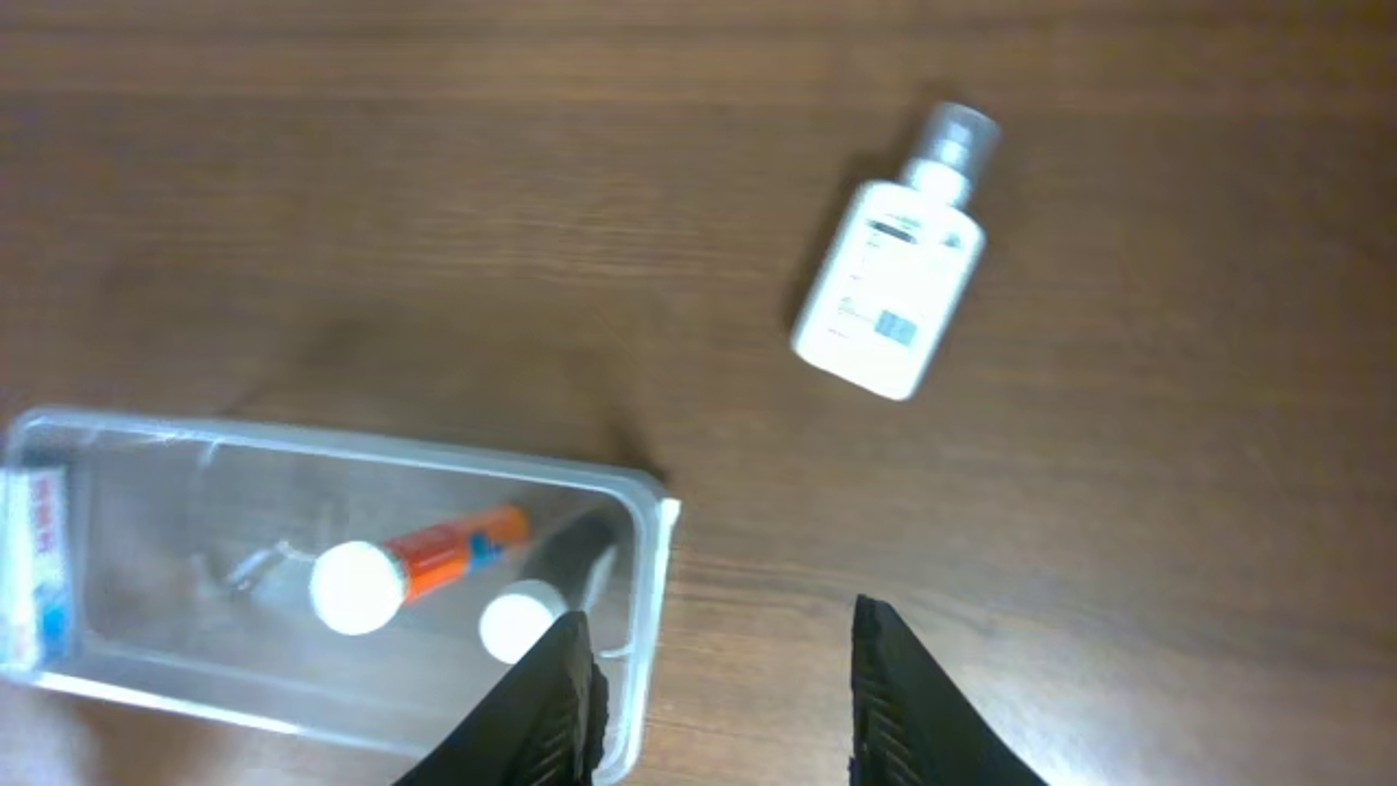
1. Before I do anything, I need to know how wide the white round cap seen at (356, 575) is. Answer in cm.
3.5 cm
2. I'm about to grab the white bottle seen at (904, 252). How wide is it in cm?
6.7 cm
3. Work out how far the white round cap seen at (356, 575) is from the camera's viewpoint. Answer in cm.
26.6 cm
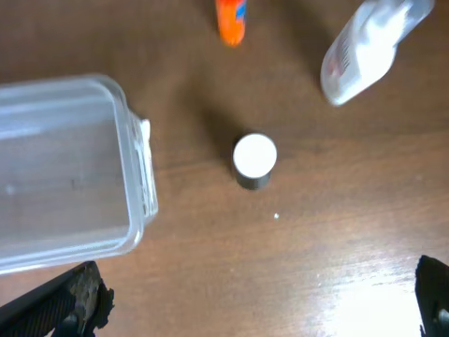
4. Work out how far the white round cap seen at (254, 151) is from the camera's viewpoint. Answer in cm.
21.0 cm
